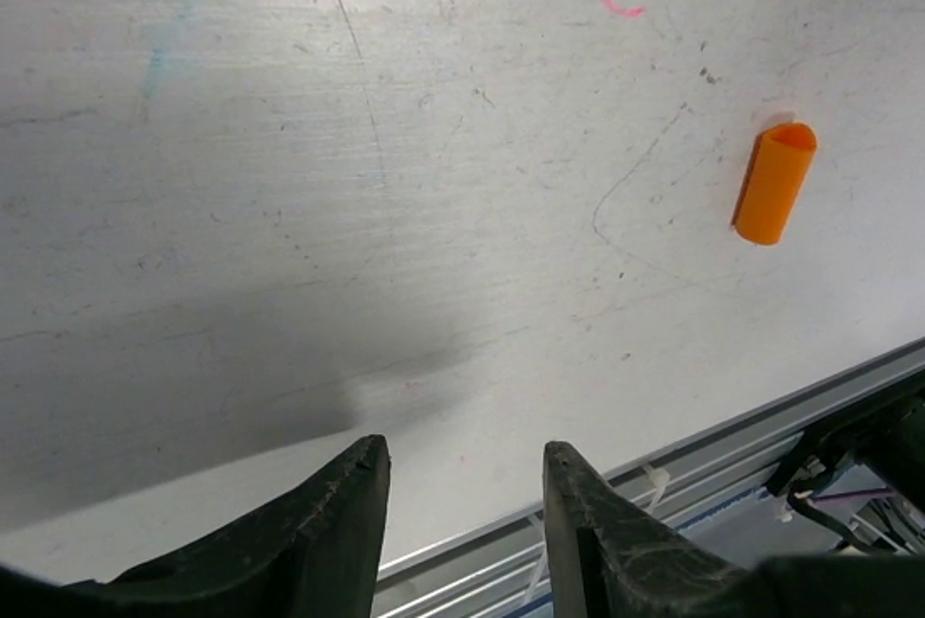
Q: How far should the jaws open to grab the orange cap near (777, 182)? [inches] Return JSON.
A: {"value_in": 0.5}
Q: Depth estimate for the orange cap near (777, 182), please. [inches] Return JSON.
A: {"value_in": 6.5}
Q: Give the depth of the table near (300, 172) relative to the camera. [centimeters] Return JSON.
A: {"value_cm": 10.5}
